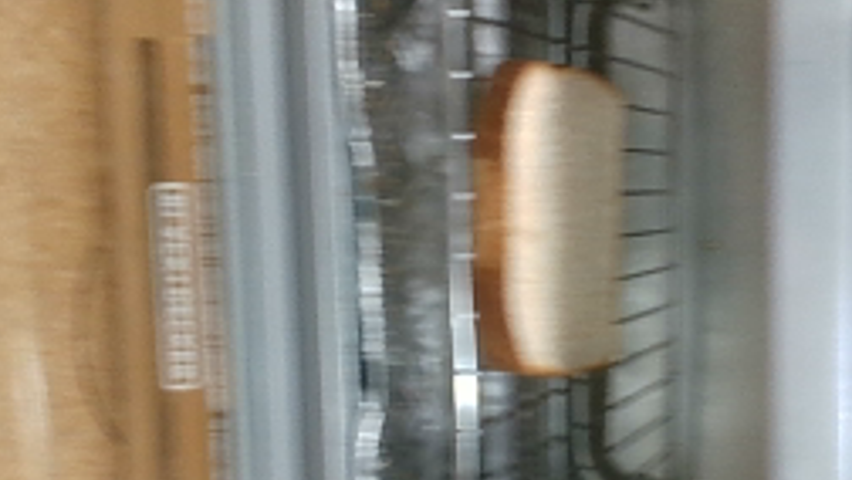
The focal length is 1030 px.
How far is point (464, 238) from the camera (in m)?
0.310
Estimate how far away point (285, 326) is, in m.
0.333
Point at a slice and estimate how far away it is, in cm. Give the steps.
Location: (552, 123)
Opposite edges: (545, 373), (550, 66)
Size in the image = sqrt((550 - 545)**2 + (373 - 66)**2) = 307 px
True size ~ 9.8 cm
Distance = focal length * true size / size in the image = 1030 * 9.8 / 307 = 32.9 cm
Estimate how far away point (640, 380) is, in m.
0.542
